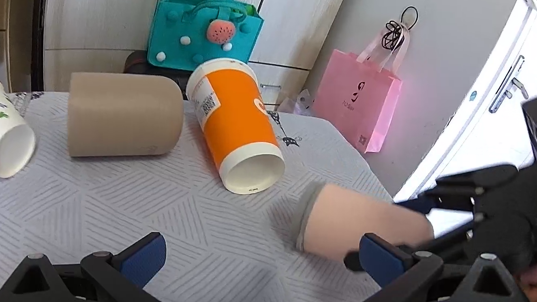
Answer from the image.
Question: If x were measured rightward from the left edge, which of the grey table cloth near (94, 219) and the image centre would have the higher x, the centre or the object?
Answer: The centre

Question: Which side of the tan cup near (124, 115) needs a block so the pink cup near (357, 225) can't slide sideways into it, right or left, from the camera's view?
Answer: Right

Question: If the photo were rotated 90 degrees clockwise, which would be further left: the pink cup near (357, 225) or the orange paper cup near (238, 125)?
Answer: The pink cup

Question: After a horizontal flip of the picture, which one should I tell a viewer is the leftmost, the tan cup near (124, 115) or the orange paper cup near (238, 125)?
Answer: The orange paper cup

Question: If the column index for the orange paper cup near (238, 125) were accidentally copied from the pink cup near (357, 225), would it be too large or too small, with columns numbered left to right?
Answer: Too large

